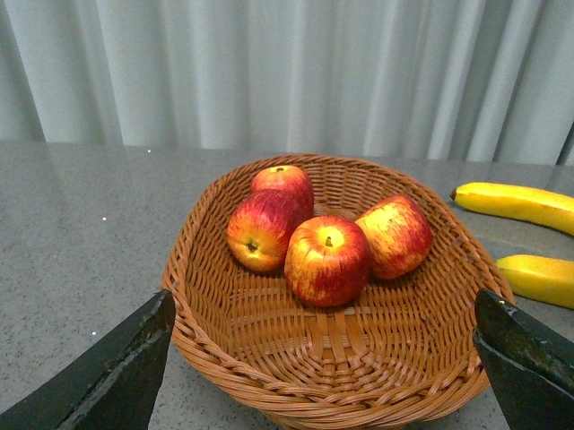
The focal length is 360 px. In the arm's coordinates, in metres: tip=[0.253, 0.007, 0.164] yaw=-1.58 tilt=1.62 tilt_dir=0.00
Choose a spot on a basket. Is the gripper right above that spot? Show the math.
Basket: at (193, 270)
Going straight down, the gripper lands: below the picture
Offset right in the picture: about -0.074 m
Offset up in the picture: about 0.135 m
Picture right, in the arm's axes = (cos(yaw), sin(yaw)) = (cos(-1.58), sin(-1.58)) = (-0.009, -1.000)
Picture up, in the arm's axes = (-sin(yaw), cos(yaw)) = (1.000, -0.009)
Move = offset right * picture right + offset up * picture up = -0.074 * (-0.009, -1.000) + 0.135 * (1.000, -0.009) = (0.136, 0.073) m
Target = tip + move = (0.253, 0.007) + (0.136, 0.073) = (0.389, 0.080) m
Length of the move = sqrt(0.136^2 + 0.073^2) = 0.154 m
Lined up (within 0.02 m)? 0.154 >= 0.02, so no
